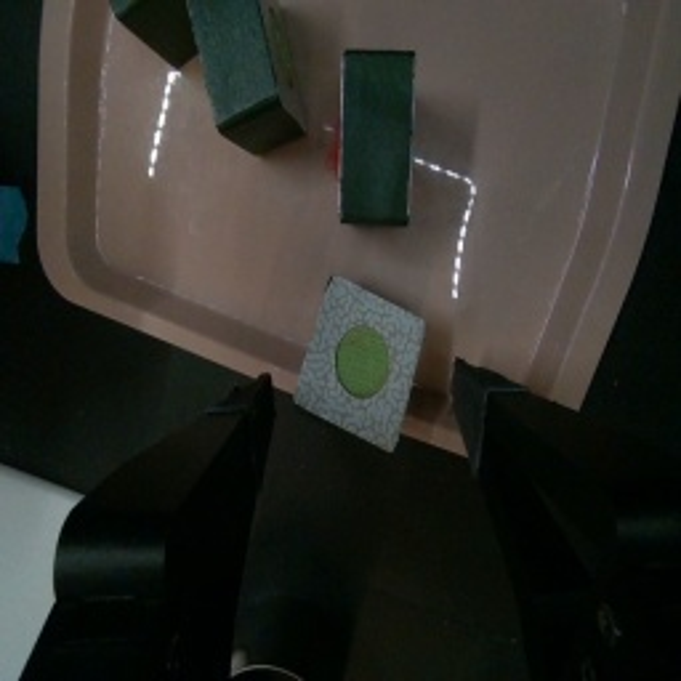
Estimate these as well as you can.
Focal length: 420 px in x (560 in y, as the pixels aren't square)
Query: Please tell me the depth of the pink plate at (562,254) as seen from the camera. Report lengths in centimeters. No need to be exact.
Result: I'd say 16 cm.
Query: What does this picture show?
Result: A black gripper is positioned around a pale patterned piece with a green oval, at the edge of a pinkish tray holding dark green blocks.
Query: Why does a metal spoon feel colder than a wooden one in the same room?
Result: Metal conducts heat away from your hand faster than wood does.
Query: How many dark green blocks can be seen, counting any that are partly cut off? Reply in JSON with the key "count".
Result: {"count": 3}
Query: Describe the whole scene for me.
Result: A pinkish tray with rounded corners sits on a dark surface, with several dark green blocks in it. A pale, crackle-patterned piece with a green oval is near the tray's edge, between two black gripper fingers. The light is dim, and bright dotted reflections show on the tray.
